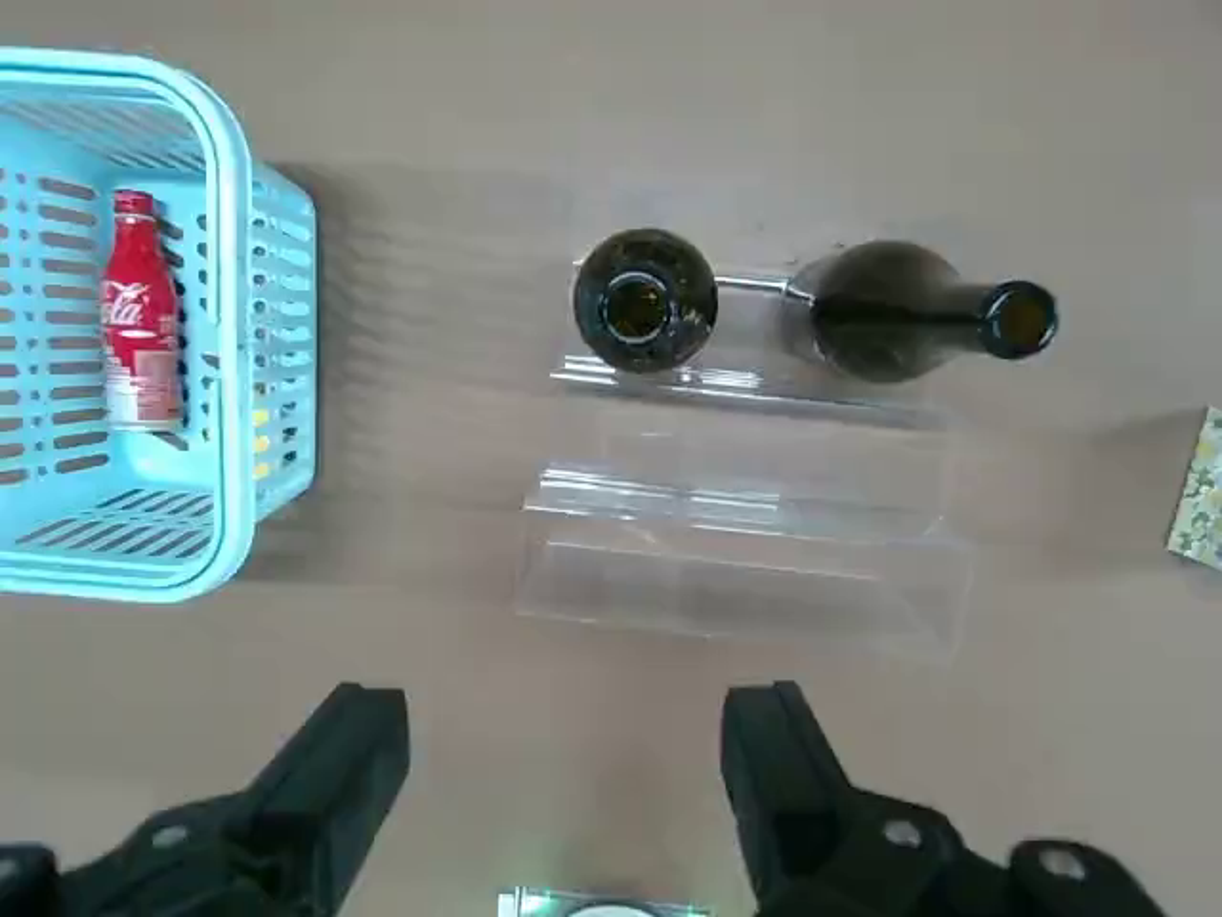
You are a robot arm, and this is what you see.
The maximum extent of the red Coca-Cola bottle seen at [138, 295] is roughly 0.182 meters.
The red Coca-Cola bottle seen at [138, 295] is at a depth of 0.563 meters.
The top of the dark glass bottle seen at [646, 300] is 0.253 meters above the table.
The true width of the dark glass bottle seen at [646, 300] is 0.070 meters.
